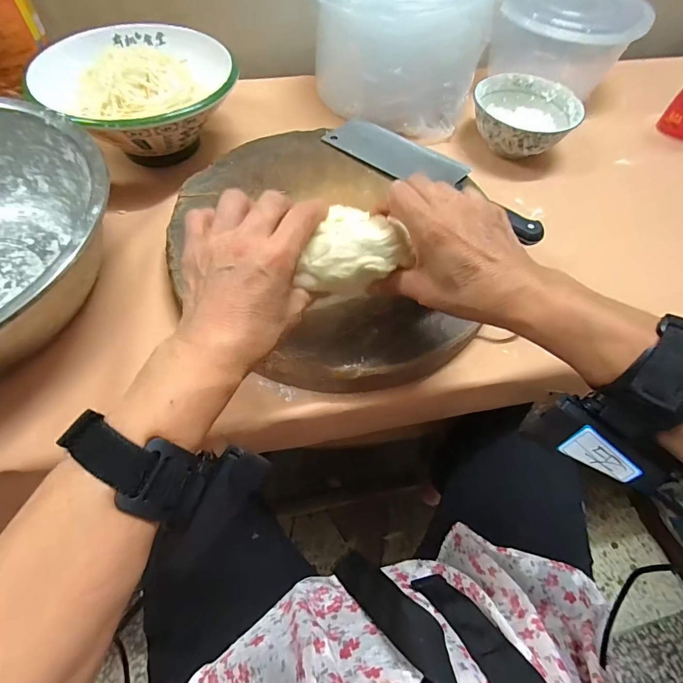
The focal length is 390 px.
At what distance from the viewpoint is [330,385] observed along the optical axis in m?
0.347

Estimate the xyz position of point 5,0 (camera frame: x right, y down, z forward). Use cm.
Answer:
(-39.2, -39.7, 45.3)

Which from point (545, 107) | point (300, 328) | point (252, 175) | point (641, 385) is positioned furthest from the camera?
point (545, 107)

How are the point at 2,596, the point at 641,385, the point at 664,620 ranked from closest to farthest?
the point at 2,596 < the point at 641,385 < the point at 664,620

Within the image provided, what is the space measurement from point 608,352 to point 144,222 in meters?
0.472

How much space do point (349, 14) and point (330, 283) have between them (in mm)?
425

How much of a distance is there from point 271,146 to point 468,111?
32.5cm

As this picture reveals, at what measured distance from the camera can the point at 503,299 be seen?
0.797 feet

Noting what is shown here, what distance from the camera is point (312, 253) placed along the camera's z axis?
26.5 cm

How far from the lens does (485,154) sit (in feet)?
1.888

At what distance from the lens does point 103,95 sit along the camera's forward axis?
1.441 feet

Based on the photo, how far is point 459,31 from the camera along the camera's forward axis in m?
0.506

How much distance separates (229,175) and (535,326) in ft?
1.247

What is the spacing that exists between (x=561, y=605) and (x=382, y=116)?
2.058 feet

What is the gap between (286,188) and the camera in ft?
1.513

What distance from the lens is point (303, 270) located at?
267mm

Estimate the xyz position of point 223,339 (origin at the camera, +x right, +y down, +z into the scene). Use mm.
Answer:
(-67, -1, 222)

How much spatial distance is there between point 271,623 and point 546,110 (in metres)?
0.727

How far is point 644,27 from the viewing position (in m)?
0.584

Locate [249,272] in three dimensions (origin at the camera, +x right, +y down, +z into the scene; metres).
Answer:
(-0.054, -0.040, 0.227)

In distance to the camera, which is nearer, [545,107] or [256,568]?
[256,568]

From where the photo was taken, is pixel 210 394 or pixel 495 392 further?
pixel 495 392

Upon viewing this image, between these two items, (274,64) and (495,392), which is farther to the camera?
(274,64)
